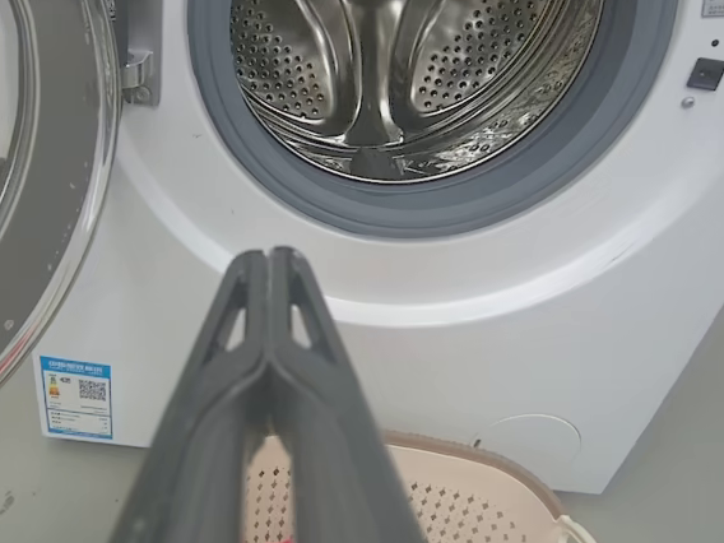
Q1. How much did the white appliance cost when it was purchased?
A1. The photo cannot show that.

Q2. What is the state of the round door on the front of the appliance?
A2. It is open.

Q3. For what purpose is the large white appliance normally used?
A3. It is normally used for washing clothes and other fabrics.

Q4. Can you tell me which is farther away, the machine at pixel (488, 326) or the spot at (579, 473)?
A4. spot at (579, 473)

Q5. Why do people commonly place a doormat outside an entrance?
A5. It allows people to wipe dirt and moisture from their shoes before they enter.

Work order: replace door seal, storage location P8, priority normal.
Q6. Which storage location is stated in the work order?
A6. P8

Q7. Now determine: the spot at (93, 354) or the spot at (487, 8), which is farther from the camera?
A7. spot at (487, 8)

